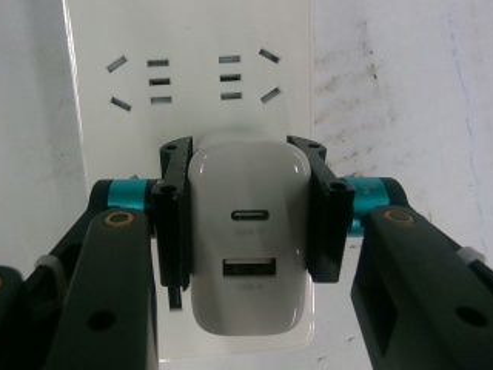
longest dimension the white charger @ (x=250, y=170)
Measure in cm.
Taking its longest dimension, the white charger @ (x=250, y=170) measures about 6cm.

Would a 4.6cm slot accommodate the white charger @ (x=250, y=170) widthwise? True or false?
True

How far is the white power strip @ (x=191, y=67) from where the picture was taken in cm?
From the lens, the white power strip @ (x=191, y=67) is about 12cm away.

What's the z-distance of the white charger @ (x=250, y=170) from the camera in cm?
From the lens, the white charger @ (x=250, y=170) is about 9cm away.

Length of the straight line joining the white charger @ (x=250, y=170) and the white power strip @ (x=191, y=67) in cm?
The white charger @ (x=250, y=170) and the white power strip @ (x=191, y=67) are 5cm apart.

